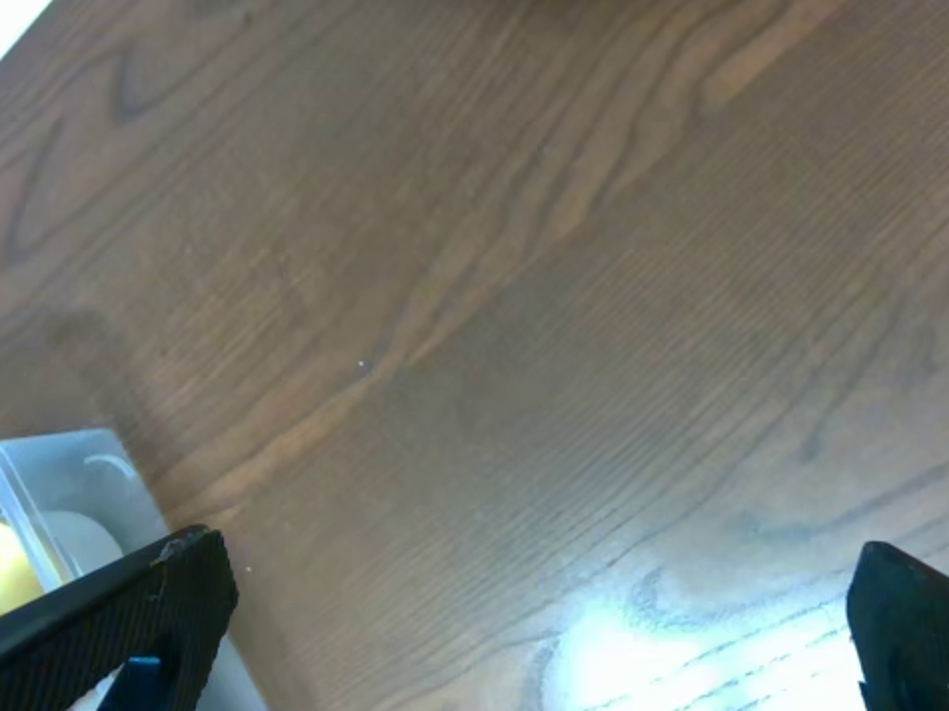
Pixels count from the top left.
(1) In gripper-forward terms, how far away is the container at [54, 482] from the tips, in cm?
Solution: 24.5 cm
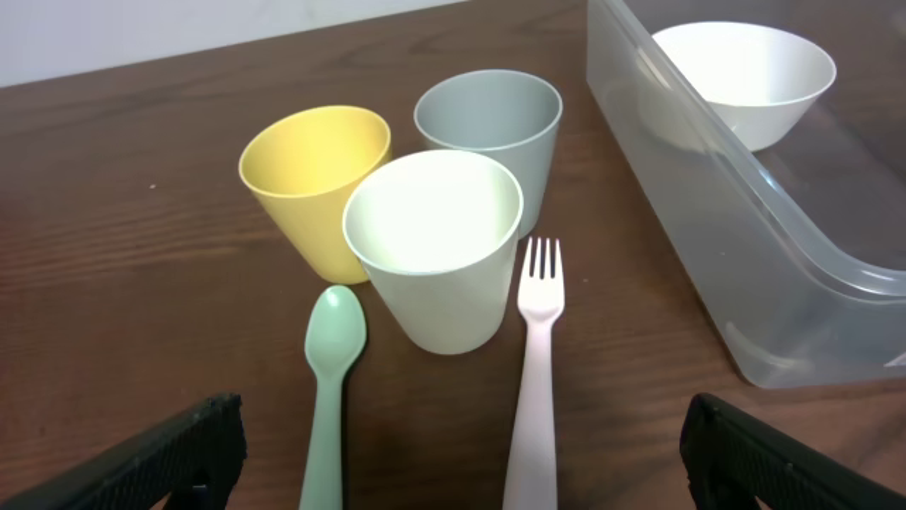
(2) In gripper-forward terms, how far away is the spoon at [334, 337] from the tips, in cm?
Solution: 13.3 cm
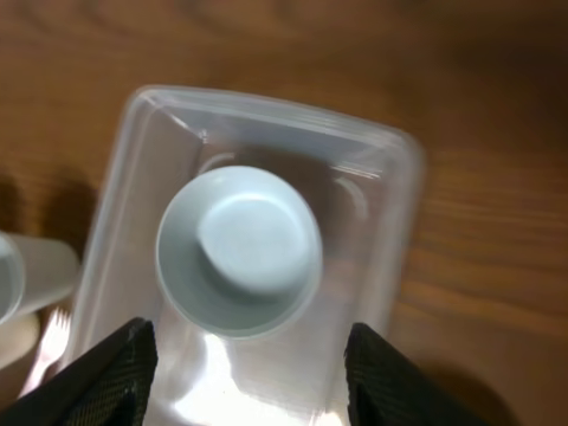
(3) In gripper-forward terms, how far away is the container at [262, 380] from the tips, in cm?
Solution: 16.7 cm
